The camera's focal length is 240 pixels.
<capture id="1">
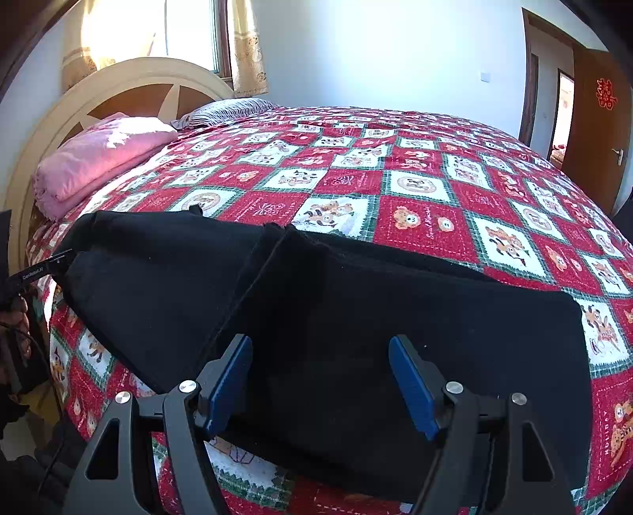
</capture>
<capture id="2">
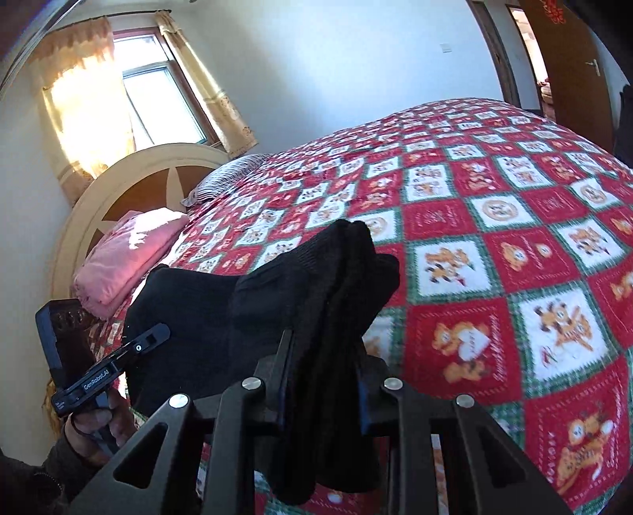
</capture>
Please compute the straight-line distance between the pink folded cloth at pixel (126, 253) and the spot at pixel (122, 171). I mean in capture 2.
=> 68.6 cm
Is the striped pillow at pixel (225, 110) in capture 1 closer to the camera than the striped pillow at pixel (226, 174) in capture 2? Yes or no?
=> Yes
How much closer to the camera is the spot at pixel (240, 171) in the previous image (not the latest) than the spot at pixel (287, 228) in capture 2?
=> 12.9 cm
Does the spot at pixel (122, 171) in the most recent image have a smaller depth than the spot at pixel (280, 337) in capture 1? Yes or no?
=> No
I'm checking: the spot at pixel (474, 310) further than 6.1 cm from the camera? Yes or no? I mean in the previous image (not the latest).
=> Yes
